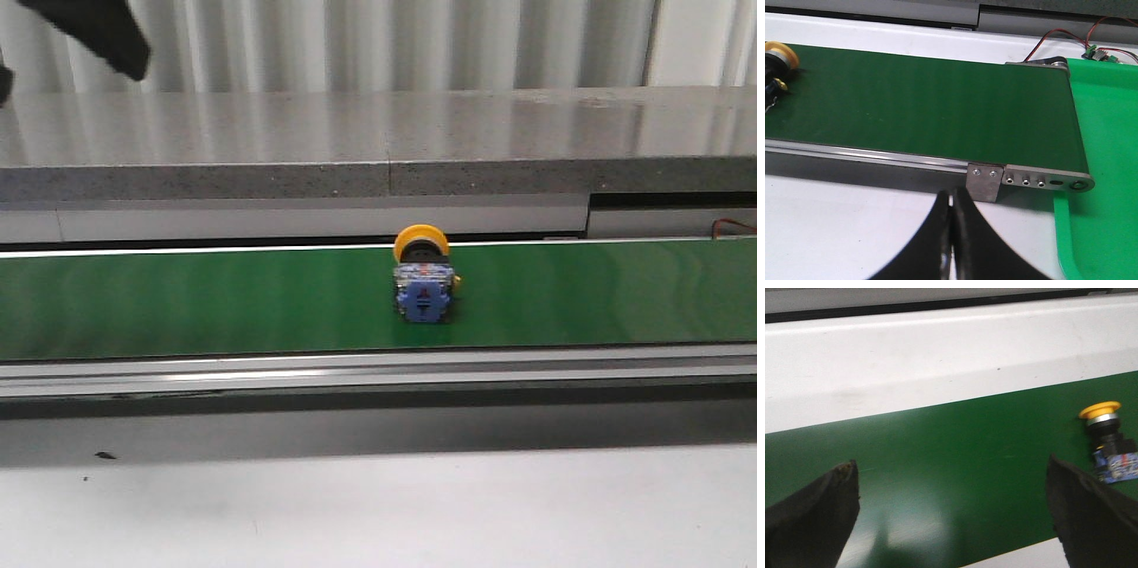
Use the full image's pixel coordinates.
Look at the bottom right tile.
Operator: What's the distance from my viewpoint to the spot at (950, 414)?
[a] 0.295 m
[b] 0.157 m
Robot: a
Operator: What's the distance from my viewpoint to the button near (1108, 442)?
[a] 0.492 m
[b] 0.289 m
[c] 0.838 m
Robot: b
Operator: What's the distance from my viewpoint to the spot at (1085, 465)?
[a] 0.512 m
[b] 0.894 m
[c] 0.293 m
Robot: c
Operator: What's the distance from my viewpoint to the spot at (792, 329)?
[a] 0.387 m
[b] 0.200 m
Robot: a
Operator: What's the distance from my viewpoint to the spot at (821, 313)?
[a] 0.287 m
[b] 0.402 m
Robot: b
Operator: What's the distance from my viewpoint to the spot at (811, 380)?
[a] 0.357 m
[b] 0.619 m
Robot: a
